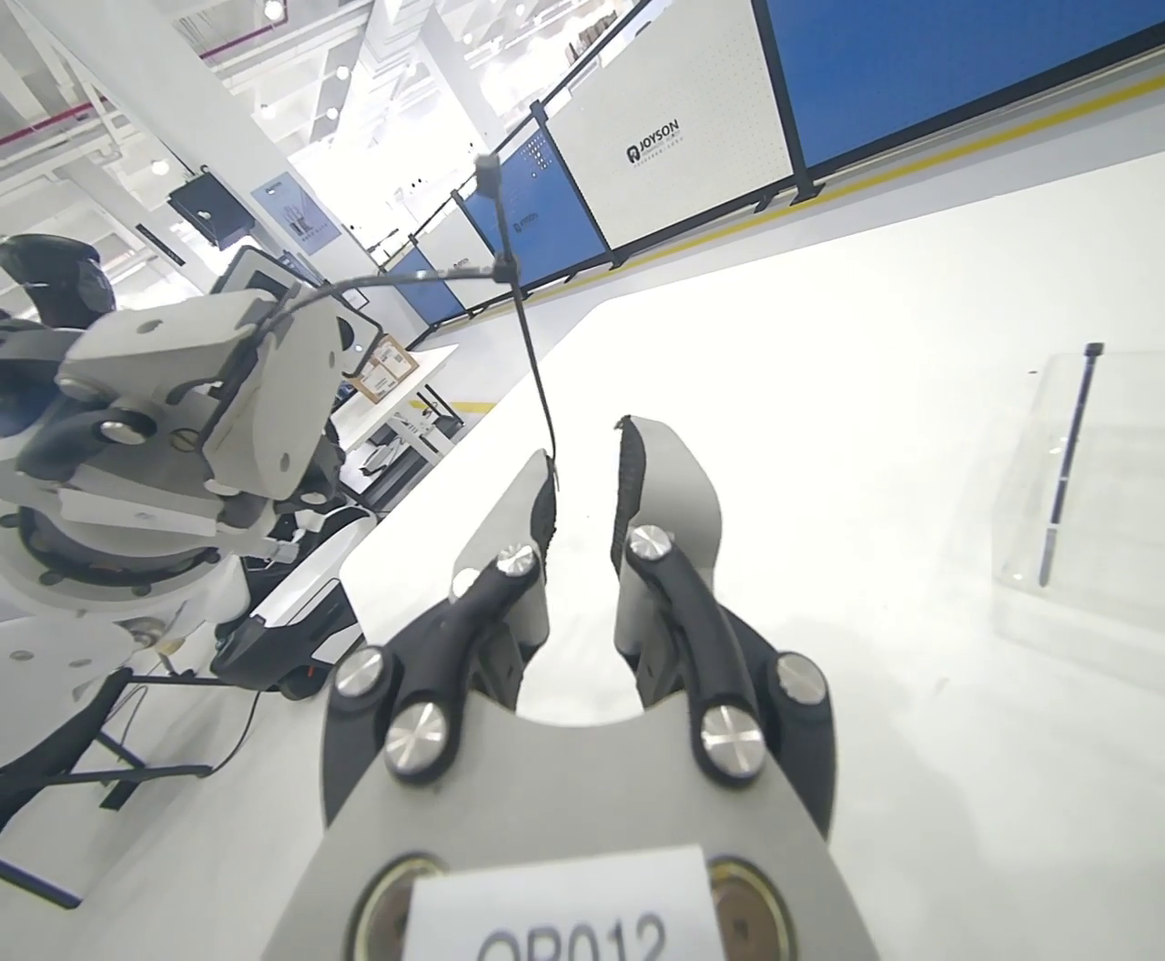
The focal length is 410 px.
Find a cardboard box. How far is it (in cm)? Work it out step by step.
Position in the image: (390, 361)
Endpoints: (359, 392), (403, 347)
Size in pixels = sqrt((403 - 359)^2 + (392 - 347)^2) = 63 px
Actual size ≈ 25.2 cm
Distance = focal length * actual size / size in pixels = 410 * 25.2 / 63 = 164.0 cm
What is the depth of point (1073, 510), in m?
0.17
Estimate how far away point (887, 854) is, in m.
0.13
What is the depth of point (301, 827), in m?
1.17
